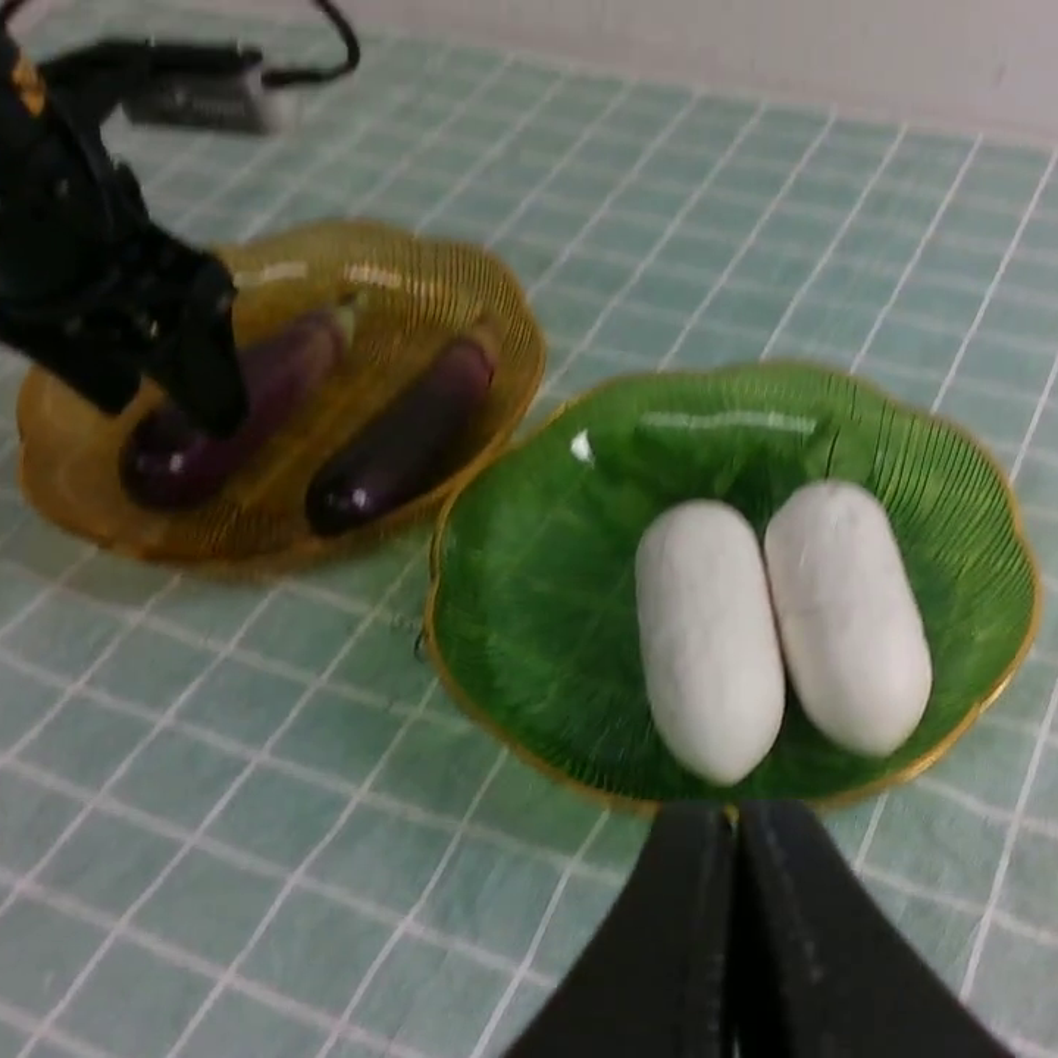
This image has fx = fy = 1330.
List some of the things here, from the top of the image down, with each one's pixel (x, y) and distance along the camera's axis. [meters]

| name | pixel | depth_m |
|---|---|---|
| purple eggplant | [407, 448] | 0.608 |
| green bowl | [531, 623] | 0.575 |
| white radish | [855, 650] | 0.495 |
| white radish | [716, 676] | 0.492 |

